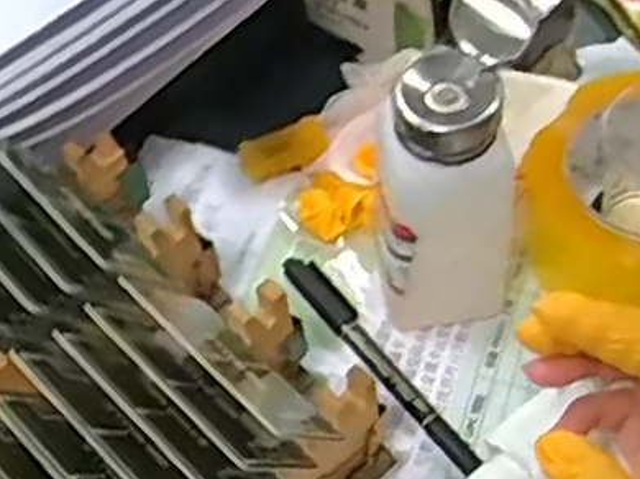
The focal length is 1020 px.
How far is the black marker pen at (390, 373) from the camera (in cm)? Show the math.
Opposite edges: (288, 258), (476, 470)
Physical size parallel to the image plane: about 12.6 cm
Apparent size = sqrt((476 - 288)^2 + (470 - 258)^2) = 283 px
Distance from the camera = focal length * physical size / apparent size = 1020 * 12.6 / 283 = 45.4 cm
